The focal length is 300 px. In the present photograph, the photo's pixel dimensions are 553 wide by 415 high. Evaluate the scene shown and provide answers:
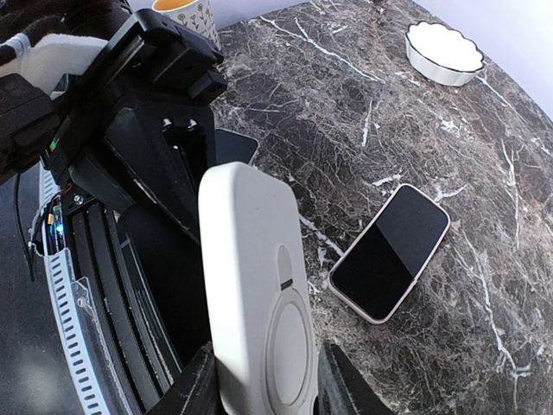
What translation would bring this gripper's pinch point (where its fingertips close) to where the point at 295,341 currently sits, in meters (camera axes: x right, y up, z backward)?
(0.010, 0.001, -0.011)

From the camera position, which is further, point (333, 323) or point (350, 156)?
point (350, 156)

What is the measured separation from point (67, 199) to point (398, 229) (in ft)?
1.406

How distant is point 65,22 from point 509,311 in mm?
457

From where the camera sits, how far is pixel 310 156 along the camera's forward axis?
35.1 cm

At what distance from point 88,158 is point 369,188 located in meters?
0.289

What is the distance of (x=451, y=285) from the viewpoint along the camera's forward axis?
0.884 ft

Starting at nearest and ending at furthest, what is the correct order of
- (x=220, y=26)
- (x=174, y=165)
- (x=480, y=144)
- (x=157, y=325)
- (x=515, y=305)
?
(x=157, y=325) < (x=174, y=165) < (x=515, y=305) < (x=480, y=144) < (x=220, y=26)

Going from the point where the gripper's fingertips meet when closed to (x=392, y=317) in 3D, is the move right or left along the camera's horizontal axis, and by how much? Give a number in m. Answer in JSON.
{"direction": "right", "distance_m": 0.124}

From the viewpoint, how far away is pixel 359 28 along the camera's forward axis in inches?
18.08

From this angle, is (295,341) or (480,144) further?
(480,144)

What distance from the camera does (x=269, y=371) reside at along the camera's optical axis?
8.5cm

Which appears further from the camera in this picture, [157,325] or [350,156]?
[350,156]

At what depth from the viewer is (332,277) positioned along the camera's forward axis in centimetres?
27.6

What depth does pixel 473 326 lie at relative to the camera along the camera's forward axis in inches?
9.75

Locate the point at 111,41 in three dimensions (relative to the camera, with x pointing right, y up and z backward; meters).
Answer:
(-0.064, 0.067, -0.095)

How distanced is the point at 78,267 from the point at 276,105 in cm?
34.1

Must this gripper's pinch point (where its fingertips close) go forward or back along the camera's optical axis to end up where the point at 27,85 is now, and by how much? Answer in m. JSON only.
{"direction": "back", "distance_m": 0.027}

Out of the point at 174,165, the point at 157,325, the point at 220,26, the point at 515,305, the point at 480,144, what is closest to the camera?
the point at 157,325

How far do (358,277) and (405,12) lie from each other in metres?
0.561

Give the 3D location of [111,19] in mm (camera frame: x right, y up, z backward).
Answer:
(-80, 97, -116)

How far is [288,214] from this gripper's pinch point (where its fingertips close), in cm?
5.5

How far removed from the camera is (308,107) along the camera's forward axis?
1.261 ft

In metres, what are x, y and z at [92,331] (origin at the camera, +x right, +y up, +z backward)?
(-0.204, -0.143, -0.282)

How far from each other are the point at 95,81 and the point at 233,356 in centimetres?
12.1

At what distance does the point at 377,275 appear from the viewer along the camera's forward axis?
0.896ft

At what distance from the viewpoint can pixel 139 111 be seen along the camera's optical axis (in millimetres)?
103
